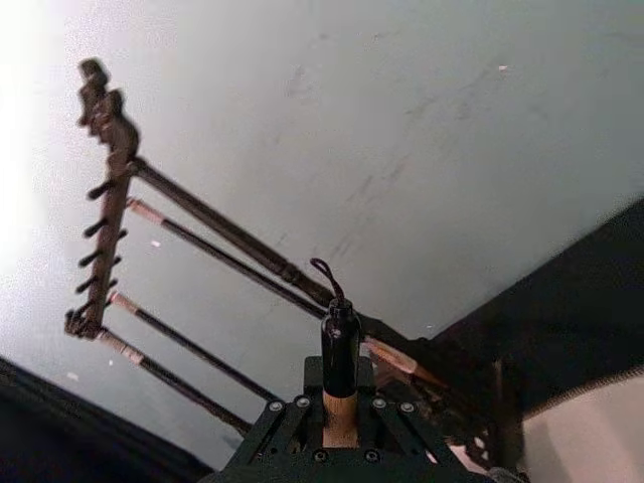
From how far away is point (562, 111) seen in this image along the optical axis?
30.1cm

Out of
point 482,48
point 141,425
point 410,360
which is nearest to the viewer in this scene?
point 410,360

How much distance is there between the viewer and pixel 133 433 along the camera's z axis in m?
0.98

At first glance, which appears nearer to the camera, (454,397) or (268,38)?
(454,397)

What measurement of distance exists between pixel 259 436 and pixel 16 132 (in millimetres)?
564

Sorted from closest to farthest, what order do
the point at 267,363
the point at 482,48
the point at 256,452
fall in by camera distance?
the point at 256,452
the point at 482,48
the point at 267,363

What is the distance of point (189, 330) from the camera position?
652mm

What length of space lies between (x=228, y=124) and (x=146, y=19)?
0.376 feet

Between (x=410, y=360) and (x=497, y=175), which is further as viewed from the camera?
(x=497, y=175)

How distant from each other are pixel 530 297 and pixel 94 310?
413mm

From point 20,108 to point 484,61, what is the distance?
0.51 meters

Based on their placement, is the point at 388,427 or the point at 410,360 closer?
the point at 388,427

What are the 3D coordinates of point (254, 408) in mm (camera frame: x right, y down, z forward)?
(-124, 314, 747)

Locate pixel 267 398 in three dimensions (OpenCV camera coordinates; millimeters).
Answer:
(-48, 143, 359)

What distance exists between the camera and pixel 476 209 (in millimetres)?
371

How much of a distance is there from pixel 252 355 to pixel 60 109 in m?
0.43

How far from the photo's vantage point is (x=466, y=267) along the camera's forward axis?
1.350ft

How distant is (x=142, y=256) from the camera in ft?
1.87

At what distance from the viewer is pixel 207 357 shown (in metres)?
0.35

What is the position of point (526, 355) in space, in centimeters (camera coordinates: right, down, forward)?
(16.8, 9.2, 31.8)

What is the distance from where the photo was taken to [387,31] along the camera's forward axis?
305mm

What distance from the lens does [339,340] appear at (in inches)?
5.09

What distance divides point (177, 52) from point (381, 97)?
0.20 meters
